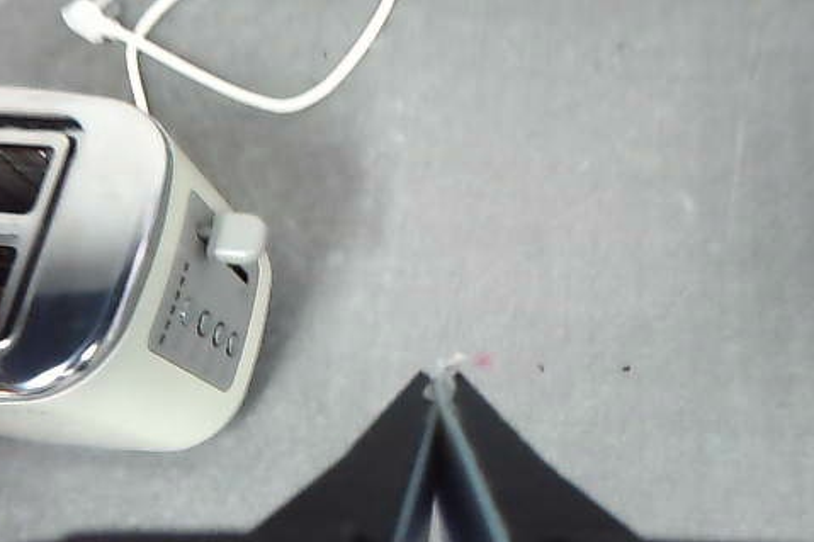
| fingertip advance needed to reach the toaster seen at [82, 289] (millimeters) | 192 |
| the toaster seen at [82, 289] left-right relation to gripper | left |
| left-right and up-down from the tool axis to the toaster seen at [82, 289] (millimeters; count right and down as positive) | -160, 70 |
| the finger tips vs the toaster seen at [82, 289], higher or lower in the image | lower |
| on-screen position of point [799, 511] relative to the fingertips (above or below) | below |
